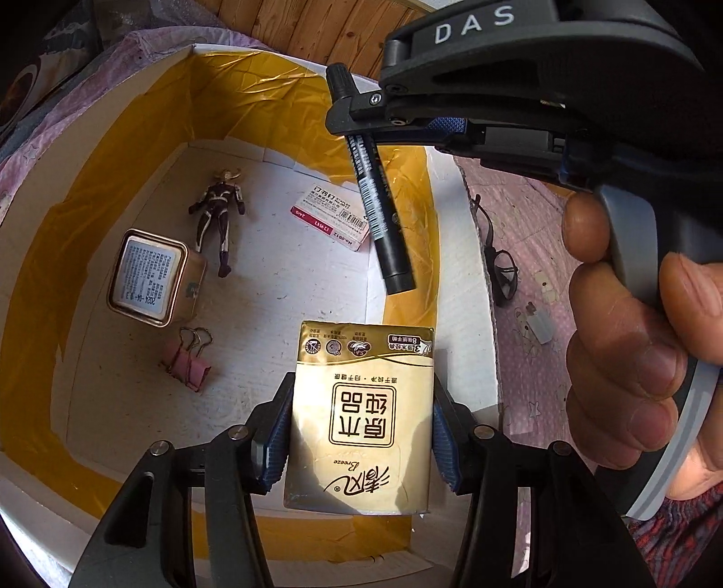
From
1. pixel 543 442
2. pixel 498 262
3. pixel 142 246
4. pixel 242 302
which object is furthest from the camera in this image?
pixel 498 262

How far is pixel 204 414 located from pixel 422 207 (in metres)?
0.201

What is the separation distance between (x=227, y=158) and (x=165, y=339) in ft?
0.606

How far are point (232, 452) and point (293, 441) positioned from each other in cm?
2.8

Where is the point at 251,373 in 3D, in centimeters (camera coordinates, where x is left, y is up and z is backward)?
(7.3, -4.4, -17.2)

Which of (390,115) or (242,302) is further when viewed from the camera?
(242,302)

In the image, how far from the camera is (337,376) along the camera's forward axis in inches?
3.85

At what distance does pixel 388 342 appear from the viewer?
0.340ft

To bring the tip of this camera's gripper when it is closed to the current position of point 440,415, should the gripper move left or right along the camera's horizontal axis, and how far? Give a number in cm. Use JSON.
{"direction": "right", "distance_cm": 2.8}

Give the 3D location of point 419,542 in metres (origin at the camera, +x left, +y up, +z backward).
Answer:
(-0.027, -0.109, -0.092)

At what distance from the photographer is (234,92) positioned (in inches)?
6.64

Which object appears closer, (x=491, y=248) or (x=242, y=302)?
(x=242, y=302)

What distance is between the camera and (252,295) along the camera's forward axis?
192 millimetres

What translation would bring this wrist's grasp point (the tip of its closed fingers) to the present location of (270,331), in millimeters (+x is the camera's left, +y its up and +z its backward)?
(63, 18, -58)

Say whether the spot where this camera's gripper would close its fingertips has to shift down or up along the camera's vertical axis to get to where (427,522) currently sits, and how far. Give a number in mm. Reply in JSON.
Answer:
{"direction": "down", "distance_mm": 61}

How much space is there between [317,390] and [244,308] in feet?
0.381

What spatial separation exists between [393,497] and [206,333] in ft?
0.504

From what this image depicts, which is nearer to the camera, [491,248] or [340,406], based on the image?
[340,406]

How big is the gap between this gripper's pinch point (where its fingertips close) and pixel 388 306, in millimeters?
77

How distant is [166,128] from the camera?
0.158 m

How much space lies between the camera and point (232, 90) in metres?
0.166

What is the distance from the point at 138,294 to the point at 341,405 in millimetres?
120

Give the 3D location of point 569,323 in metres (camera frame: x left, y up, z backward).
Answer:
(-0.338, -0.026, -0.359)

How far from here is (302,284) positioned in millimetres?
213

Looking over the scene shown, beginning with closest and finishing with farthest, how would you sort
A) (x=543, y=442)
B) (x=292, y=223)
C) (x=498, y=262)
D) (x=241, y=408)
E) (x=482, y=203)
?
(x=241, y=408) → (x=292, y=223) → (x=543, y=442) → (x=498, y=262) → (x=482, y=203)

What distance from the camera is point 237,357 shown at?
0.172m

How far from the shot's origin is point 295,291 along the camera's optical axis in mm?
208
